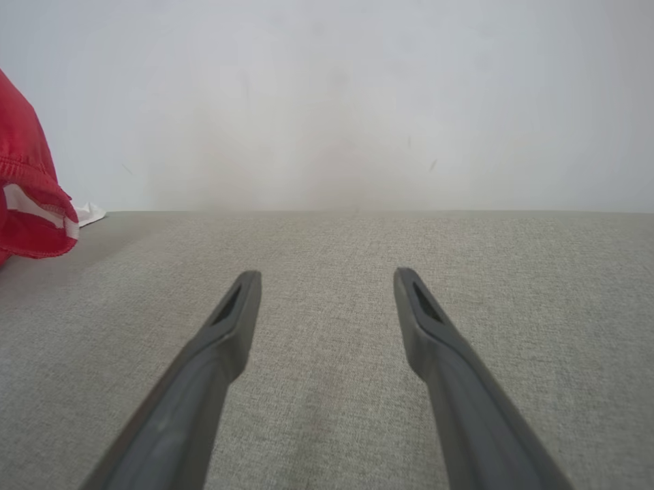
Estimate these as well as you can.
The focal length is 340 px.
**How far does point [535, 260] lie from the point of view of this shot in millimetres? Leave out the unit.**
221

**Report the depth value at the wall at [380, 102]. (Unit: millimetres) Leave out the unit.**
442

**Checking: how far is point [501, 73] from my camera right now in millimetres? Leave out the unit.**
380

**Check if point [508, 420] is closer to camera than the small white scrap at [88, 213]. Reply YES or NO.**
YES

